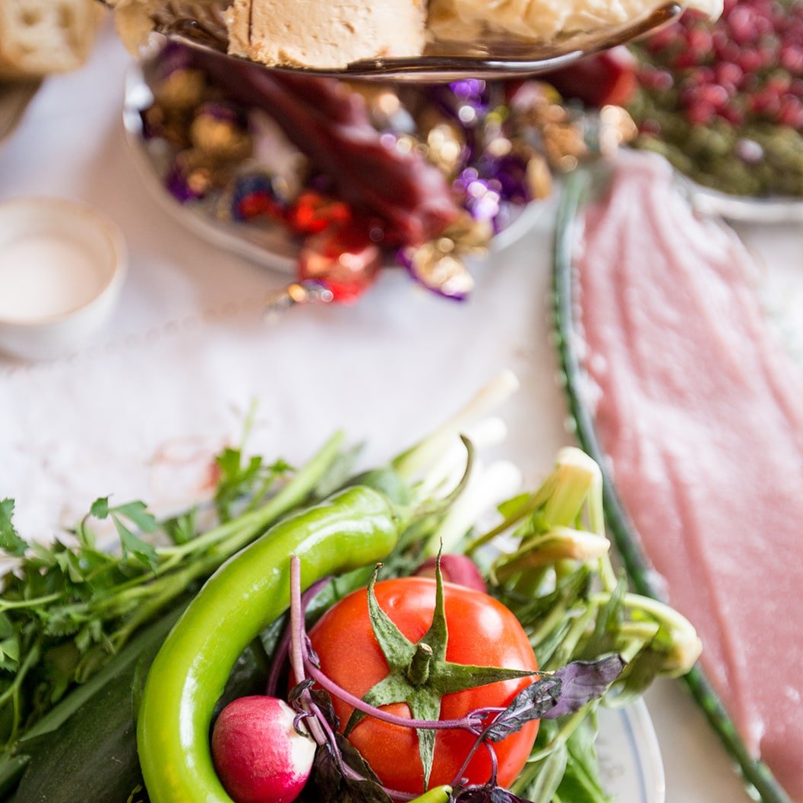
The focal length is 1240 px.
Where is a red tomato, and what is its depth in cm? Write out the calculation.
Position in the image: (466, 646)
Opposite edges: (351, 594), (515, 778)
Span in the image = sqrt((515 - 351)**2 + (778 - 594)**2) = 246 px
True span ~ 7.8 cm
Depth = focal length * true span / span in the image = 1240 * 7.8 / 246 = 39.3 cm
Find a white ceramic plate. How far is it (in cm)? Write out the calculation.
Position in the image: (245, 233)
Opposite edges: (139, 168), (508, 245)
Span in the image = sqrt((508 - 139)**2 + (245 - 168)**2) = 377 px
True span ~ 18.2 cm
Depth = focal length * true span / span in the image = 1240 * 18.2 / 377 = 59.9 cm
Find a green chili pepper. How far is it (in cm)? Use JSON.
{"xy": [200, 691], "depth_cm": 38.1}
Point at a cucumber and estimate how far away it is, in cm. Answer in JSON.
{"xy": [62, 791], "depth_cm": 39.6}
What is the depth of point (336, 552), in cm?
42.2
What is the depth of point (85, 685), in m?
0.427
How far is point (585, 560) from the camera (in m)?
0.453
